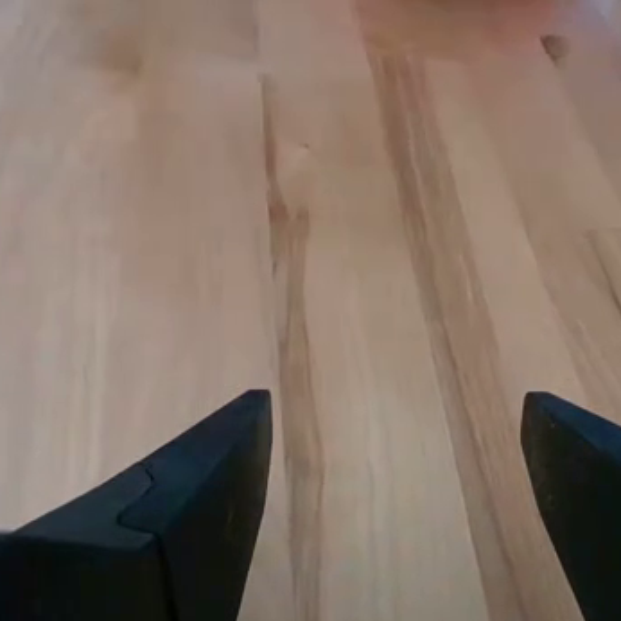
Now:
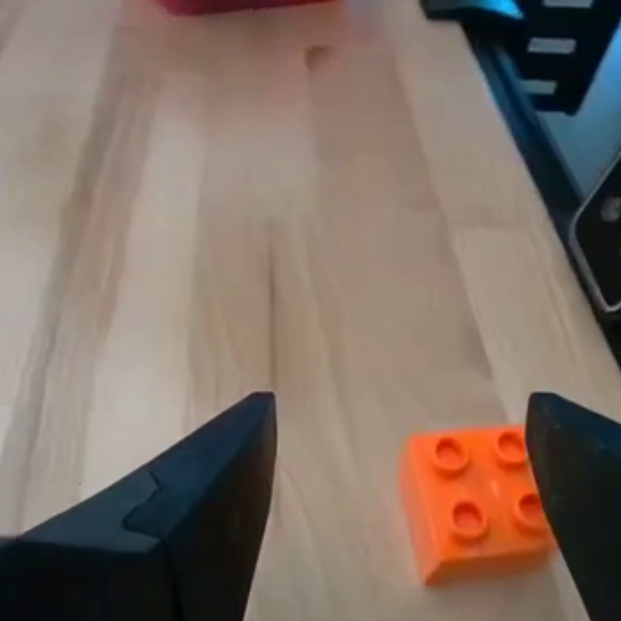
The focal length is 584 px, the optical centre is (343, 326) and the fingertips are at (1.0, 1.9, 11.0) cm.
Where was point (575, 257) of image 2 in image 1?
out of view
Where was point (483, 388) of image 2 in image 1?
out of view
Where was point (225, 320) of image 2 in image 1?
[594, 339]
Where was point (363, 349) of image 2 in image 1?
out of view
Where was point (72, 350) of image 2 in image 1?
[475, 374]
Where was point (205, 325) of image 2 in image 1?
[579, 345]
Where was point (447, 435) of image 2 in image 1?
out of view
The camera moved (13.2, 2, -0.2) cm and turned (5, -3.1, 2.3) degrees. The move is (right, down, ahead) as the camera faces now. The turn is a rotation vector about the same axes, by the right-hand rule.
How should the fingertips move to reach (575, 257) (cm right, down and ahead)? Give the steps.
Match in image 1: out of view, so can't triangulate
Depth by eye ≈ 21.3 cm
Right of the camera = (x - centre x) * depth / focal length = (575 - 343) * 21.3 / 584 = 8.5 cm
Down from the camera = (y - centre y) * depth / focal length = (257 - 326) * 21.3 / 584 = -2.5 cm
From the fingertips = (right, down, depth) - fingertips = (8.5, -2.5, 21.3) - (1.0, 1.9, 11.0) = (7.5, -4.4, 10.3) cm
Between the fingers? no
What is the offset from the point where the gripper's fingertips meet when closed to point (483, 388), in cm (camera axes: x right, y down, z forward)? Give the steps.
Match in image 1: out of view, so can't triangulate
Depth by eye ≈ 18.4 cm
Right of the camera = (x - centre x) * depth / focal length = (483 - 343) * 18.4 / 584 = 4.4 cm
Down from the camera = (y - centre y) * depth / focal length = (388 - 326) * 18.4 / 584 = 2.0 cm
From the fingertips = (right, down, depth) - fingertips = (4.4, 2.0, 18.4) - (1.0, 1.9, 11.0) = (3.4, 0.1, 7.4) cm
Between the fingers? no
